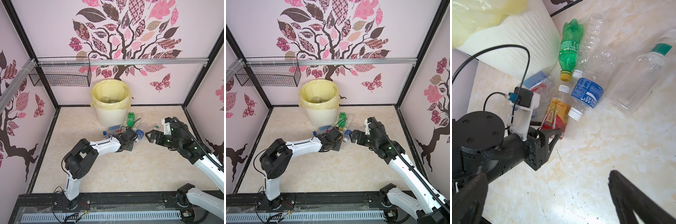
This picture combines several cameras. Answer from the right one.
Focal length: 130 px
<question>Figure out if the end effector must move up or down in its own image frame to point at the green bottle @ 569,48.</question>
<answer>up</answer>
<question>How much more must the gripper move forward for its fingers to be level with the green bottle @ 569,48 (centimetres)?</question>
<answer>30.4</answer>
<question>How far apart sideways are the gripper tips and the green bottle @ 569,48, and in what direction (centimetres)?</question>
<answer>right by 6.3</answer>
